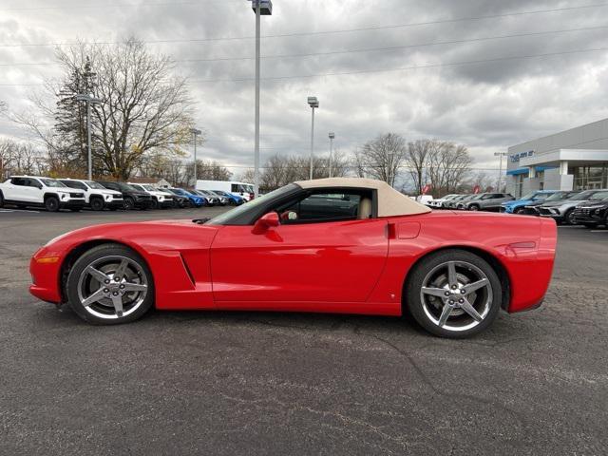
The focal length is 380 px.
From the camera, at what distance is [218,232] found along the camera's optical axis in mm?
3236

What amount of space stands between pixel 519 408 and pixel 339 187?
206cm

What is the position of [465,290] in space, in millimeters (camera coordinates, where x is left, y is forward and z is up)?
(-1288, 3031, -498)

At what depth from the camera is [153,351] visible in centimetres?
279

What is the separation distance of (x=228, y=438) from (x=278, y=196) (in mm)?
2025

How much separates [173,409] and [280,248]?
1.41 m

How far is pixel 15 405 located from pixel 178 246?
146cm

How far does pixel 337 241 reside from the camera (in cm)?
308

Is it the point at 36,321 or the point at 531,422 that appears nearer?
the point at 531,422

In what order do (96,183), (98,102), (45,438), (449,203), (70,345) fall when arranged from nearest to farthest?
(45,438) < (70,345) < (96,183) < (98,102) < (449,203)

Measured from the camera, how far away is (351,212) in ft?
11.0

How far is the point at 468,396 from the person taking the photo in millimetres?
2254

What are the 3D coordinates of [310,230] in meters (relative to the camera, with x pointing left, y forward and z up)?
(-0.05, 3.13, -0.02)

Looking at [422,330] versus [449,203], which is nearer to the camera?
[422,330]

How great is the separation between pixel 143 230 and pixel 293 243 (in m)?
1.32

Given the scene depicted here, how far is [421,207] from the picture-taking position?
11.1 feet

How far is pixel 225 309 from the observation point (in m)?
3.20

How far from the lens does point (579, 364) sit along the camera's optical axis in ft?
8.79

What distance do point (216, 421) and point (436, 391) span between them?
131cm

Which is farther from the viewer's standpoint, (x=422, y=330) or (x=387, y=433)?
(x=422, y=330)

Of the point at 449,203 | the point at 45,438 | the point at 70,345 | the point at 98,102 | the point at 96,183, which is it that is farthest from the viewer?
the point at 449,203

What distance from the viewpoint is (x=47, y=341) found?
9.61ft

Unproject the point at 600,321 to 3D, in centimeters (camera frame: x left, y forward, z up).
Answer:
(-281, 359, -89)
